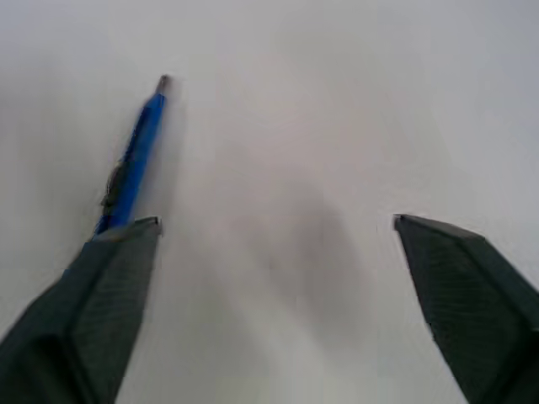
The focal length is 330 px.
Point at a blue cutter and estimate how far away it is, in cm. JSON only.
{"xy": [130, 159], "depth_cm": 14.9}
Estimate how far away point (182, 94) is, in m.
0.167
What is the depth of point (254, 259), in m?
0.128
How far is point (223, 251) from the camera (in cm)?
12.9
